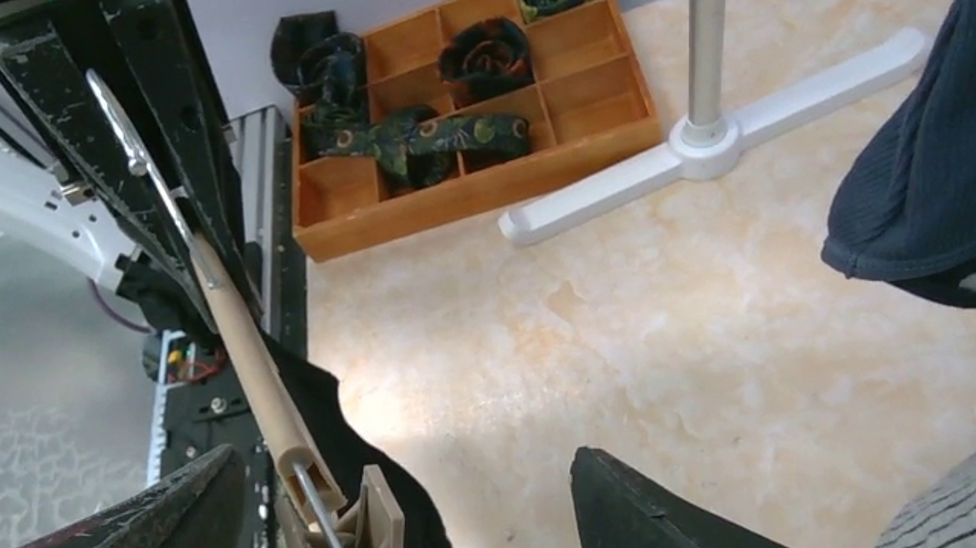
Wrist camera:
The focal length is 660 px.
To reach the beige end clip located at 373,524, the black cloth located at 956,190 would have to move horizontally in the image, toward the left.
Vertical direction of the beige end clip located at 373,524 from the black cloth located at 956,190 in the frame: down
